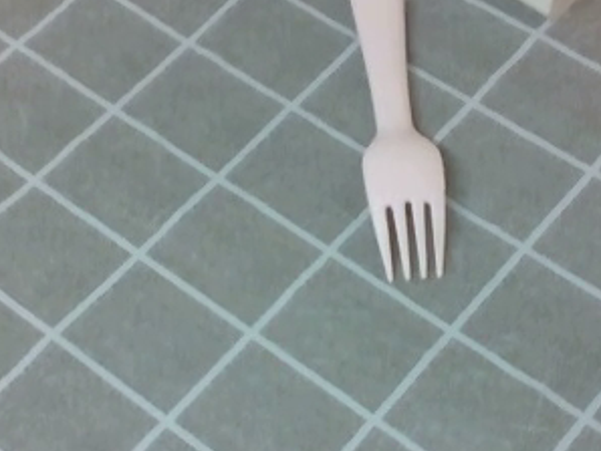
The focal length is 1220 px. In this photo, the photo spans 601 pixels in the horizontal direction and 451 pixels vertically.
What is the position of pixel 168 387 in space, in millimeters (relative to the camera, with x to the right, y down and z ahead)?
(-41, 50, 375)

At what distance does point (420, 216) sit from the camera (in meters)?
0.398

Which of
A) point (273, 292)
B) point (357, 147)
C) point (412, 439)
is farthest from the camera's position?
point (357, 147)

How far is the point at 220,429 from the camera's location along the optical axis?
36.6 centimetres

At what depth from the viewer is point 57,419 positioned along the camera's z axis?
370 mm

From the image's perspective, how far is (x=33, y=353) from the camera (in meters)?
0.383

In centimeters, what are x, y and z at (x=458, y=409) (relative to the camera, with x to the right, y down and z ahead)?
(4.8, 5.6, 36.9)

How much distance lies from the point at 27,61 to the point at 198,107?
6.6 cm

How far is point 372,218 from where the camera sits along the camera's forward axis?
1.315 ft

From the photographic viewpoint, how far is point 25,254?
40.4 centimetres

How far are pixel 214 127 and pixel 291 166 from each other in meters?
0.032

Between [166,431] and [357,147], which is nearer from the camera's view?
[166,431]

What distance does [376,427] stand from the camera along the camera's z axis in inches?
14.42

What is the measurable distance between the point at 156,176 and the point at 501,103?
12.3cm

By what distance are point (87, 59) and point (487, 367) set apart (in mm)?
185

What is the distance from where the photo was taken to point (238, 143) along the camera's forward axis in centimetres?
42.8

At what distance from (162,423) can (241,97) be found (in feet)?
0.422

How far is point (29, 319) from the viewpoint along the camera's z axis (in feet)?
1.280

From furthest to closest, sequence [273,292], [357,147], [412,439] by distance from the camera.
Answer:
[357,147], [273,292], [412,439]

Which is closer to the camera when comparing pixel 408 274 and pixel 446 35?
pixel 408 274

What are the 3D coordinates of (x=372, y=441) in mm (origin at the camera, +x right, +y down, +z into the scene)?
(22, 65, 364)

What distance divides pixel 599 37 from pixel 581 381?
140mm
